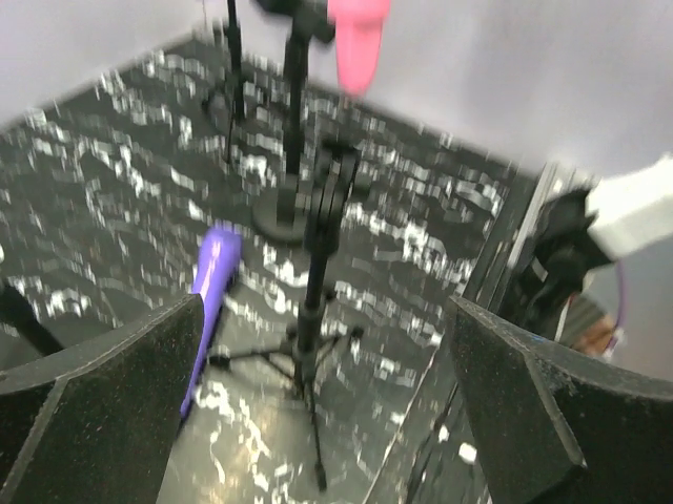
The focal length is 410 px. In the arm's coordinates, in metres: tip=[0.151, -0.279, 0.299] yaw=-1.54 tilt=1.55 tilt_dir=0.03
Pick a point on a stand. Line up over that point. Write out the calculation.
Stand: pixel (302, 343)
Where the gripper would land: (288, 471)
Error right in the picture ≈ 0.001 m
Error up in the picture ≈ 0.071 m
Picture right, in the arm's axes = (cos(yaw), sin(yaw)) = (cos(-1.54), sin(-1.54)) = (0.031, -1.000)
Picture up, in the arm's axes = (-sin(yaw), cos(yaw)) = (1.000, 0.031)
Move = error right * picture right + error up * picture up = 0.001 * (0.031, -1.000) + 0.071 * (1.000, 0.031) = (0.071, 0.001) m
New position = tip + move = (0.151, -0.279) + (0.071, 0.001) = (0.222, -0.278) m
Length of the move = sqrt(0.071^2 + 0.001^2) = 0.071 m
Lined up before the move (within 0.02 m)? 0.071 >= 0.02, so no
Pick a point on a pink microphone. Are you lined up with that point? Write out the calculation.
Pink microphone: pixel (359, 20)
Where the gripper would land: (288, 471)
Error right in the picture ≈ 0.011 m
Error up in the picture ≈ 0.137 m
Picture right, in the arm's axes = (cos(yaw), sin(yaw)) = (cos(-1.54), sin(-1.54)) = (0.031, -1.000)
Picture up, in the arm's axes = (-sin(yaw), cos(yaw)) = (1.000, 0.031)
Move = error right * picture right + error up * picture up = 0.011 * (0.031, -1.000) + 0.137 * (1.000, 0.031) = (0.137, -0.007) m
New position = tip + move = (0.151, -0.279) + (0.137, -0.007) = (0.288, -0.286) m
Length of the move = sqrt(0.137^2 + (-0.007)^2) = 0.137 m
Lined up (within 0.02 m)? 0.137 >= 0.02, so no
